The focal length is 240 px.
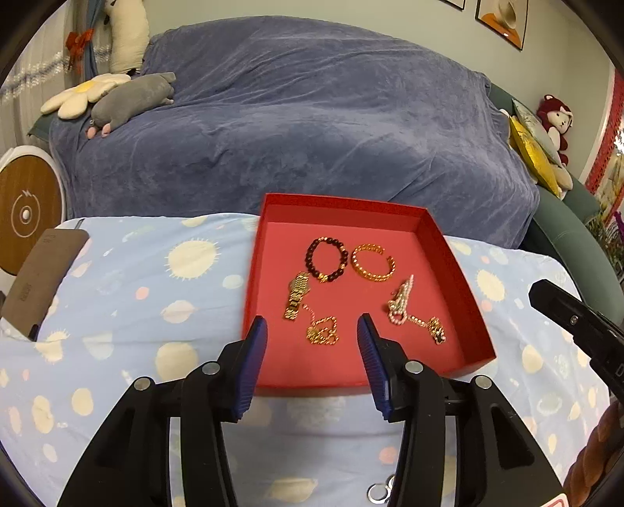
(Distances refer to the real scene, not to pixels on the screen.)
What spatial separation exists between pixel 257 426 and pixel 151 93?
120.3cm

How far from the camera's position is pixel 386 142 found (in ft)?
2.26

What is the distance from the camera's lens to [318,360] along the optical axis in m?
0.22

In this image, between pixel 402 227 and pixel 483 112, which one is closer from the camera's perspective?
pixel 402 227

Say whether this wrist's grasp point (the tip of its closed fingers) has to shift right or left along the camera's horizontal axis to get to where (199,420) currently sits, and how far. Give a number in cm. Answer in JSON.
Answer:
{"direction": "left", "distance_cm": 3.1}

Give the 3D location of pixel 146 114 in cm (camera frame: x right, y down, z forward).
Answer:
(-68.3, -60.3, 67.4)

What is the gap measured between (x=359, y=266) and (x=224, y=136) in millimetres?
607

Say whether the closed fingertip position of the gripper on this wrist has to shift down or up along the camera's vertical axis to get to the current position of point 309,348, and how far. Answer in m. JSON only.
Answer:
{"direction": "down", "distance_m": 0.049}

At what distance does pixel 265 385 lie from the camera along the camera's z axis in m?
0.15

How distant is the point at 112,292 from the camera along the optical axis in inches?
8.75

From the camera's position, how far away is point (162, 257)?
0.885 feet

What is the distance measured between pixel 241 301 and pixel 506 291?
1.344 feet

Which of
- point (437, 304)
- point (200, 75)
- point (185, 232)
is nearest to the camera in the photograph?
point (437, 304)

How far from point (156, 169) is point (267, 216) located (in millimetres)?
604

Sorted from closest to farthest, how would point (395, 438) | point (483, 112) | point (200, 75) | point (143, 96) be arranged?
point (395, 438) < point (143, 96) < point (200, 75) < point (483, 112)

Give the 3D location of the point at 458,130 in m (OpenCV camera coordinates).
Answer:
(0.700, -0.635, 0.883)

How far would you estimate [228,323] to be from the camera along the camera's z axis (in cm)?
23.0

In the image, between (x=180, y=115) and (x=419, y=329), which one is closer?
(x=419, y=329)

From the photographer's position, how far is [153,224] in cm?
30.6

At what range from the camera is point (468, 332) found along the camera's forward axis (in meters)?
0.23

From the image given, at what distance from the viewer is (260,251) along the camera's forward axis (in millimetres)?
277

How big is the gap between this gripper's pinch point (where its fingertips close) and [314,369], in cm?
10.5

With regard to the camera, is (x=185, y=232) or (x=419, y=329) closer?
(x=419, y=329)

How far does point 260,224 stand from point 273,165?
481 mm

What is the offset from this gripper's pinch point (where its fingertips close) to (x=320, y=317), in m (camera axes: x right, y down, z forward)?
(0.008, 0.024, 0.121)

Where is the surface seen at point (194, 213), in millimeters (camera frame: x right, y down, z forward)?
(-416, -171, 759)

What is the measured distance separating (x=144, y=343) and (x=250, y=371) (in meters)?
0.19
